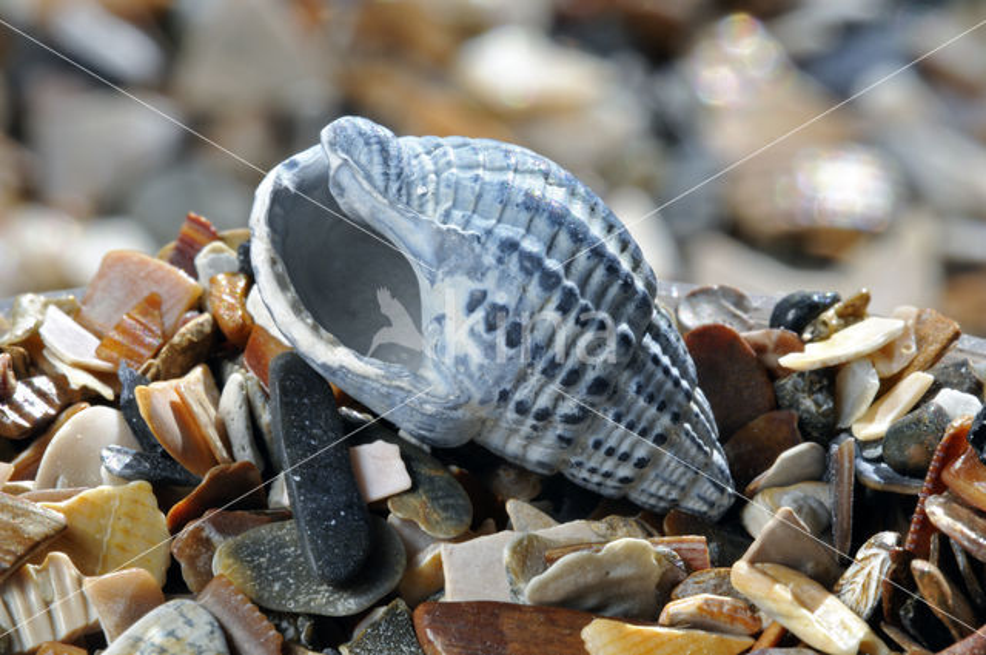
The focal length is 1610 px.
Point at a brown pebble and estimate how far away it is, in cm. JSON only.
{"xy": [210, 540], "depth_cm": 7.0}
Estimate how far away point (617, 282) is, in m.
0.068
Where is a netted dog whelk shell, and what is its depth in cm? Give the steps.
Pixel: (486, 312)
Endpoints: (273, 173), (731, 483)
Size in the image = √((731 − 273)² + (483 − 173)²) = 553 px
True size ≈ 2.3 cm
Distance from the camera = focal length × true size ÷ size in the image = 1610 × 2.3 ÷ 553 = 6.7 cm
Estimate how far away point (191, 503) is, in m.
0.071
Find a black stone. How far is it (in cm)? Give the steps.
Pixel: (316, 469)
Endpoints: (288, 352), (344, 580)
Size in the image = √((344 − 288)² + (580 − 352)²) = 235 px
True size ≈ 1.0 cm
Distance from the camera = focal length × true size ÷ size in the image = 1610 × 1.0 ÷ 235 = 6.9 cm
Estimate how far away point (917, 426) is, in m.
0.071
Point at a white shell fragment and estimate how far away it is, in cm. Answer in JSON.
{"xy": [845, 344], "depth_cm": 7.7}
